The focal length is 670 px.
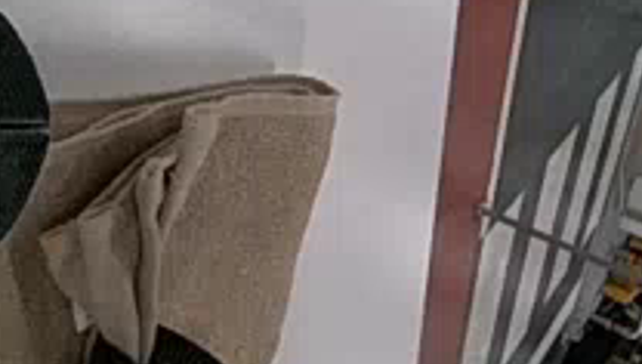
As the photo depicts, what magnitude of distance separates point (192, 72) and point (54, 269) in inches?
4.52

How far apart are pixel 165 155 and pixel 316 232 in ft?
0.745

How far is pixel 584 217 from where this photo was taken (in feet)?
20.632

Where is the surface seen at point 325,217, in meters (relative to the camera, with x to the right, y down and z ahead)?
(0.002, 0.024, 0.477)

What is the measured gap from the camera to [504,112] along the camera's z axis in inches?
136.15

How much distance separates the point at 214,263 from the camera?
0.338 m

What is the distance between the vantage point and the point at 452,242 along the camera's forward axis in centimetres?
360.0

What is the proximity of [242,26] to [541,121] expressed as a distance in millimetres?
3963

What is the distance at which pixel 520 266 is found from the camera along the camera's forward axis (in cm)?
491.4

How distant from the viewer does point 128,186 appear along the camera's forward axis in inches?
9.77

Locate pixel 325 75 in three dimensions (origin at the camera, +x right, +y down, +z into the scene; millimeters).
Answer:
(2, -65, 408)

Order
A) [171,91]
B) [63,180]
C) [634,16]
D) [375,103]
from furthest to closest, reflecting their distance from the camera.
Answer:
1. [634,16]
2. [375,103]
3. [171,91]
4. [63,180]

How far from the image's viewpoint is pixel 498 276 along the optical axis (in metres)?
4.542

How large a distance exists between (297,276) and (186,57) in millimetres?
218

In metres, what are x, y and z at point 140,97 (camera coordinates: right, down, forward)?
(-0.080, -0.037, 0.289)

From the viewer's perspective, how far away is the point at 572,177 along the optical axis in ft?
17.485

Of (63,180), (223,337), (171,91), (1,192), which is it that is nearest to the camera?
(1,192)

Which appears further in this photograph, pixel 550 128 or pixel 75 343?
pixel 550 128

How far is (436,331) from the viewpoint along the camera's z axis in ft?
12.979

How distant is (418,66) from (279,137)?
0.696ft

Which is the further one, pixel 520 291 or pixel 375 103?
pixel 520 291

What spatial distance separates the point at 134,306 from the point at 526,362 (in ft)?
21.948
